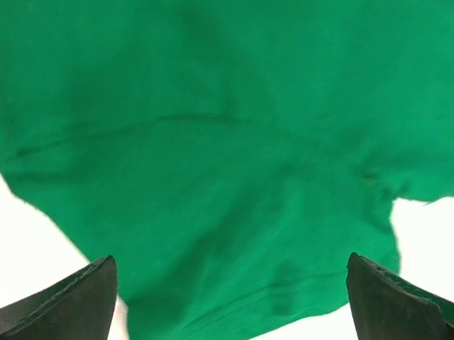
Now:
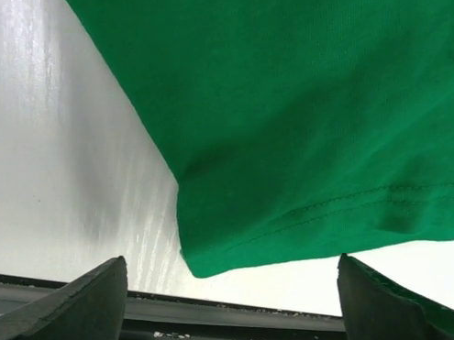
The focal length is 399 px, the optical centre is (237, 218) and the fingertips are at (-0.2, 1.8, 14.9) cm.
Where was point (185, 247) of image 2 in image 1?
out of view
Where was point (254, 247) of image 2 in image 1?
out of view
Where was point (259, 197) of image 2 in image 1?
[180, 308]
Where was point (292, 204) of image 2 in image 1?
[203, 310]
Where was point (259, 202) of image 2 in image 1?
[181, 311]
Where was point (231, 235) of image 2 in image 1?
[165, 337]
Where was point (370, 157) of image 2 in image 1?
[248, 270]
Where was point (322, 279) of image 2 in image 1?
out of view
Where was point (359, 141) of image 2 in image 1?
[236, 262]
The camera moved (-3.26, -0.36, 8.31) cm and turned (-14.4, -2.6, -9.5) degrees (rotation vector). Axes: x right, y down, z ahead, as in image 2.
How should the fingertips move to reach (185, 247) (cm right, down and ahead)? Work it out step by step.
Match in image 1: out of view, so can't triangulate
Depth by eye ≈ 15.8 cm
Right of the camera = (x - centre x) × depth / focal length = (185 - 237) × 15.8 / 399 = -2.1 cm
Down from the camera = (y - centre y) × depth / focal length = (247 - 218) × 15.8 / 399 = 1.1 cm
From the fingertips = (right, down, depth) - fingertips = (-2.1, 1.1, 15.8) - (-0.2, 1.8, 14.9) = (-1.9, -0.7, 0.9) cm
Would closing now pinch that exact spot? maybe
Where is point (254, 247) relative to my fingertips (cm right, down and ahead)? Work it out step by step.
Match in image 1: out of view, so can't triangulate
Depth by eye ≈ 16.7 cm
Right of the camera = (x - centre x) × depth / focal length = (254 - 237) × 16.7 / 399 = 0.7 cm
Down from the camera = (y - centre y) × depth / focal length = (247 - 218) × 16.7 / 399 = 1.2 cm
From the fingertips = (right, down, depth) - fingertips = (0.7, 1.2, 16.7) - (-0.2, 1.8, 14.9) = (0.9, -0.6, 1.8) cm
Would closing now pinch that exact spot? no
